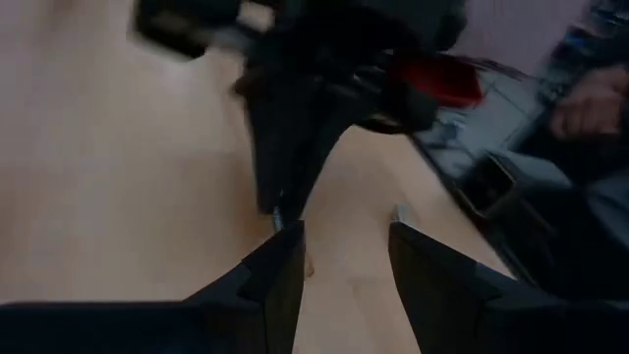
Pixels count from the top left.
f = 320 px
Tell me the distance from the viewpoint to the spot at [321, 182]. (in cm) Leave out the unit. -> 25.6
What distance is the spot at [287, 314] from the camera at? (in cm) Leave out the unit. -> 7.7
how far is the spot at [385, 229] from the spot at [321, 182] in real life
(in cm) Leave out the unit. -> 6.2
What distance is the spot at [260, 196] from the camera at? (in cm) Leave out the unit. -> 17.8
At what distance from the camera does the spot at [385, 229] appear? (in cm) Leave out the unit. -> 24.4
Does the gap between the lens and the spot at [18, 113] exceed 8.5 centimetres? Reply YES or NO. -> YES.
